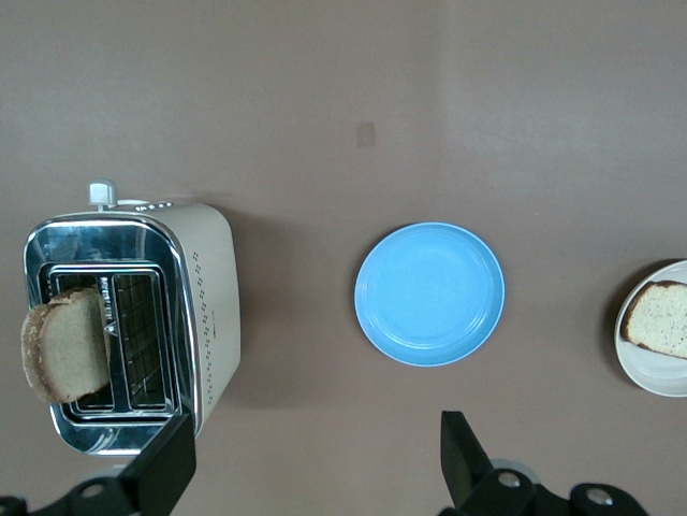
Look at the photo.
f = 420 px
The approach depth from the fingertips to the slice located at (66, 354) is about 20.6 cm.
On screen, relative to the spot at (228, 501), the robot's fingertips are higher.
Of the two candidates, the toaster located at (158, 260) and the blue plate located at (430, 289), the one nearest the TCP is the toaster.
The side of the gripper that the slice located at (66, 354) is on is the left.
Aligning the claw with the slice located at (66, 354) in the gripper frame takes 24.5 cm left and 3.9 cm down.
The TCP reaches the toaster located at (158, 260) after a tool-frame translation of 16.3 cm left, 4.5 cm up and 22.0 cm forward.
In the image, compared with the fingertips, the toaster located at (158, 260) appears higher.
